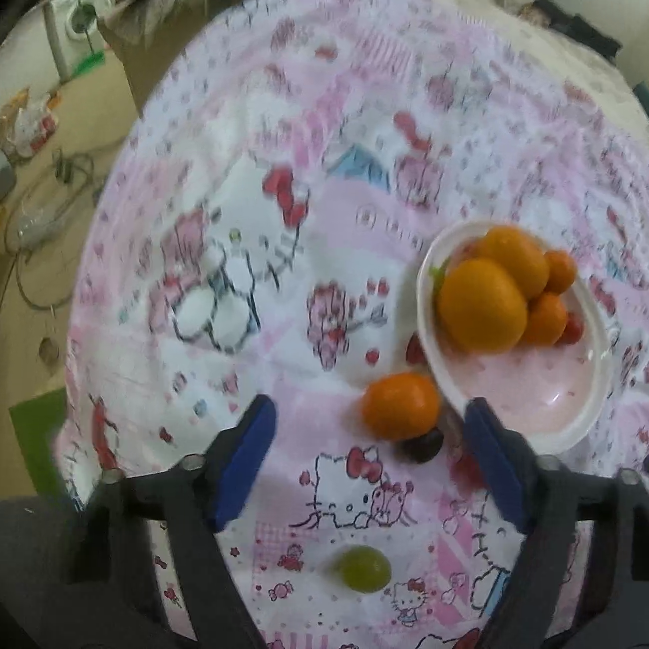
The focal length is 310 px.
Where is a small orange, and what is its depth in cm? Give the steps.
Position in the image: (399, 404)
Opposite edges: (395, 374), (407, 439)
Size in the image = √((407 - 395)² + (439 - 374)²) = 66 px
Physical size ≈ 3.7 cm
Distance from the camera = focal length × physical size / size in the image = 310 × 3.7 / 66 = 17.4 cm
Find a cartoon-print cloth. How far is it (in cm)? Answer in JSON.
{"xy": [285, 181], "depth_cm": 19.3}
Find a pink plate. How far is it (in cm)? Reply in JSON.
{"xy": [548, 395], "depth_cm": 21.9}
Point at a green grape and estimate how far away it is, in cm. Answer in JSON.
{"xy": [366, 571], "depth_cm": 13.0}
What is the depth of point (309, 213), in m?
0.199
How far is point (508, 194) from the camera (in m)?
0.266
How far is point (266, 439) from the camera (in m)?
0.097
